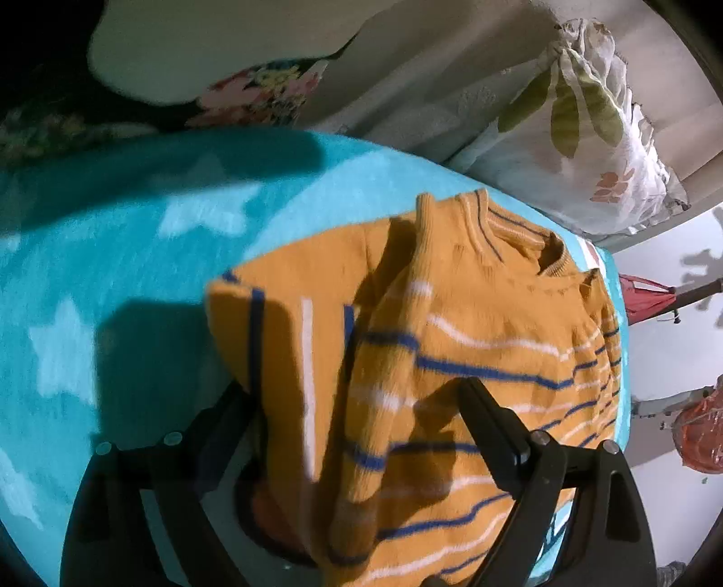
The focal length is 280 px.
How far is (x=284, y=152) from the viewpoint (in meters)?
0.145

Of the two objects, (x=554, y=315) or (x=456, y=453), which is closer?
(x=456, y=453)

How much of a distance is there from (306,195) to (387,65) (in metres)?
0.130

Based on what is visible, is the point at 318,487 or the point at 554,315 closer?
the point at 318,487

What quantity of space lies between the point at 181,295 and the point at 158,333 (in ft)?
0.066

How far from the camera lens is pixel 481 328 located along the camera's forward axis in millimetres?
133

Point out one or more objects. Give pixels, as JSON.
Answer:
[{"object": "turquoise star blanket", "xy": [113, 272]}, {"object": "floral pillow", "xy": [588, 136]}]

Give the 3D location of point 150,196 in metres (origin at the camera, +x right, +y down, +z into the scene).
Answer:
(-0.107, -0.055, 0.106)

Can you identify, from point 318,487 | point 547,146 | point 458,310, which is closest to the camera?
point 318,487

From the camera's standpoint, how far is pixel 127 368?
0.289ft

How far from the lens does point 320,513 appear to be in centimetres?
8.3

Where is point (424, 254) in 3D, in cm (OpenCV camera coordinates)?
(2.8, -2.0, 11.3)

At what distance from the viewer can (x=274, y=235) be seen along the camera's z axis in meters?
0.133

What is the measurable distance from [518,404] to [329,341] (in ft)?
0.386

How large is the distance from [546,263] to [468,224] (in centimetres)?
13.0

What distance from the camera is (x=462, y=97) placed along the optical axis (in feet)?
0.569

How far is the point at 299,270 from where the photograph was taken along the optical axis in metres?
0.121

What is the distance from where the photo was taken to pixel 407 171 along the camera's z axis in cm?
18.6
